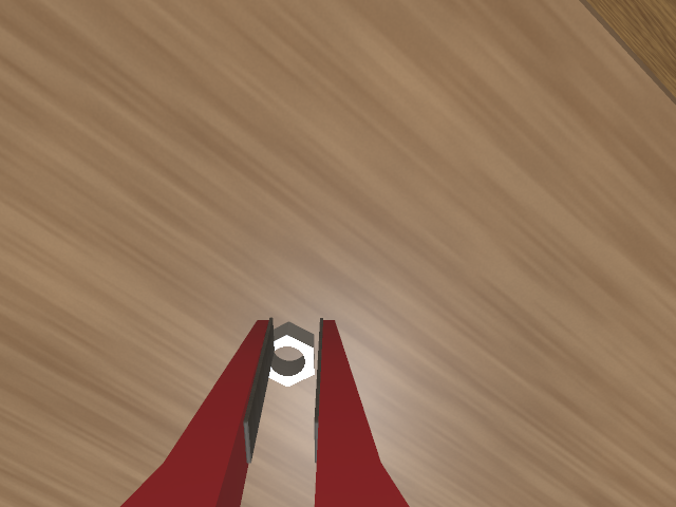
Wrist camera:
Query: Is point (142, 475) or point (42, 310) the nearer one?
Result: Point (42, 310)
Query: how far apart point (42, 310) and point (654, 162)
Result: 18.5 cm
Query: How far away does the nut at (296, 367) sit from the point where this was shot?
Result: 15.2 cm
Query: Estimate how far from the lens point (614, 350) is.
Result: 15.8 cm
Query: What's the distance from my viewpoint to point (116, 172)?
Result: 13.3 cm
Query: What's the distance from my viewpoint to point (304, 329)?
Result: 15.2 cm
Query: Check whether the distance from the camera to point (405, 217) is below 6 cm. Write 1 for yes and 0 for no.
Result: 0
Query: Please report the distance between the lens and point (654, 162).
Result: 13.6 cm
